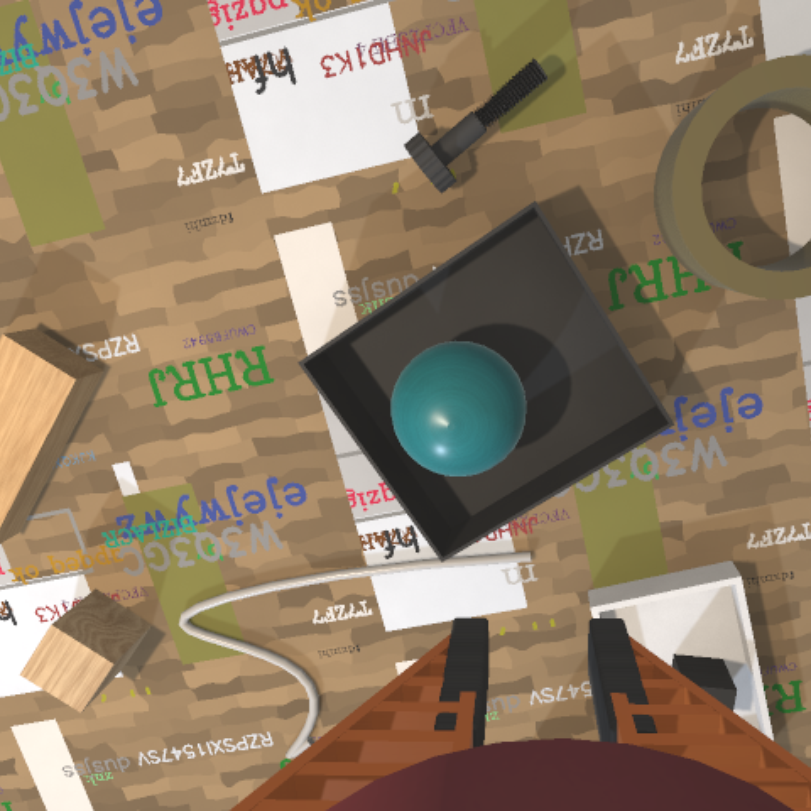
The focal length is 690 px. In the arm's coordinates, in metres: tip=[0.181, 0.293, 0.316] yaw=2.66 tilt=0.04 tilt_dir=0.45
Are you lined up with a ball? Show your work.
Ball: pixel (458, 408)
Spot straight below the gripper: (534, 377)
Offset right in the picture: about -0.034 m
Offset up in the picture: about -0.001 m
Picture right, in the arm's axes = (cos(yaw), sin(yaw)) = (cos(2.66), sin(2.66)) = (-0.886, 0.463)
Picture up, in the arm's axes = (-sin(yaw), cos(yaw)) = (-0.463, -0.886)
Move = offset right * picture right + offset up * picture up = -0.034 * (-0.886, 0.463) + (-0.001) * (-0.463, -0.886) = (0.031, -0.015) m
Goal = tip + move = (0.181, 0.293) + (0.031, -0.015) = (0.212, 0.278) m
Distance to move = sqrt(0.031^2 + (-0.015)^2) = 0.034 m
Lined up (within 0.02 m)? 0.034 >= 0.02, so no
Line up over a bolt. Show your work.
Bolt: pixel (472, 127)
Spot straight below the gripper: (534, 377)
Offset right in the picture: about -0.029 m
Offset up in the picture: about 0.123 m
Picture right, in the arm's axes = (cos(yaw), sin(yaw)) = (cos(2.66), sin(2.66)) = (-0.886, 0.463)
Picture up, in the arm's axes = (-sin(yaw), cos(yaw)) = (-0.463, -0.886)
Move = offset right * picture right + offset up * picture up = -0.029 * (-0.886, 0.463) + 0.123 * (-0.463, -0.886) = (-0.031, -0.122) m
Goal = tip + move = (0.181, 0.293) + (-0.031, -0.122) = (0.150, 0.171) m
Distance to move = sqrt((-0.031)^2 + (-0.122)^2) = 0.126 m
Lined up before the move (within 0.02 m)? 0.126 >= 0.02, so no
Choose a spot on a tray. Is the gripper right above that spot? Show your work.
Tray: pixel (543, 345)
Spot straight below the gripper: (534, 377)
Offset right in the picture: about 0.005 m
Offset up in the picture: about 0.017 m
Picture right, in the arm's axes = (cos(yaw), sin(yaw)) = (cos(2.66), sin(2.66)) = (-0.886, 0.463)
Picture up, in the arm's axes = (-sin(yaw), cos(yaw)) = (-0.463, -0.886)
Move = offset right * picture right + offset up * picture up = 0.005 * (-0.886, 0.463) + 0.017 * (-0.463, -0.886) = (-0.012, -0.013) m
Goal = tip + move = (0.181, 0.293) + (-0.012, -0.013) = (0.169, 0.280) m
Distance to move = sqrt((-0.012)^2 + (-0.013)^2) = 0.018 m
Lined up (within 0.02 m)? 0.018 < 0.02, so yes
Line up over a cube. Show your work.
Cube: pixel (85, 649)
Spot straight below the gripper: (534, 377)
Offset right in the picture: about -0.248 m
Offset up in the picture: about -0.145 m
Picture right, in the arm's axes = (cos(yaw), sin(yaw)) = (cos(2.66), sin(2.66)) = (-0.886, 0.463)
Picture up, in the arm's axes = (-sin(yaw), cos(yaw)) = (-0.463, -0.886)
Move = offset right * picture right + offset up * picture up = -0.248 * (-0.886, 0.463) + (-0.145) * (-0.463, -0.886) = (0.287, 0.014) m
Goal = tip + move = (0.181, 0.293) + (0.287, 0.014) = (0.468, 0.307) m
Distance to move = sqrt(0.287^2 + 0.014^2) = 0.287 m
Lined up before the move (within 0.02 m)? 0.287 >= 0.02, so no
